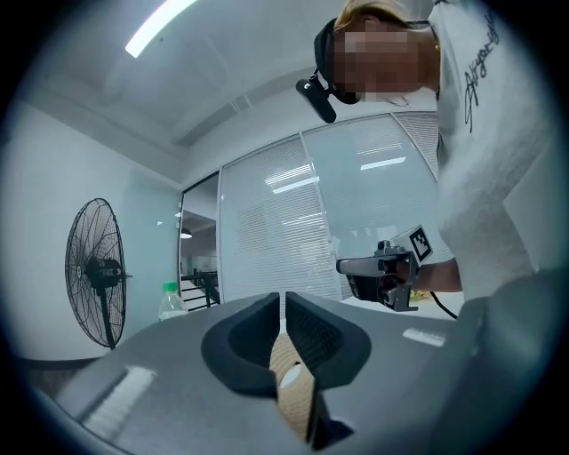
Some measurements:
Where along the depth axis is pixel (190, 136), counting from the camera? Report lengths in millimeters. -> 2057 mm
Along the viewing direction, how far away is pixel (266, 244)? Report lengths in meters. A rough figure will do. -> 1.20 m
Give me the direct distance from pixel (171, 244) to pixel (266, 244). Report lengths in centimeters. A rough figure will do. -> 158 cm
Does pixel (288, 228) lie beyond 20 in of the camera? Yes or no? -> Yes
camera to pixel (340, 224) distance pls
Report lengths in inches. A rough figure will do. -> 40 in
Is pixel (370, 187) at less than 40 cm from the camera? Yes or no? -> No
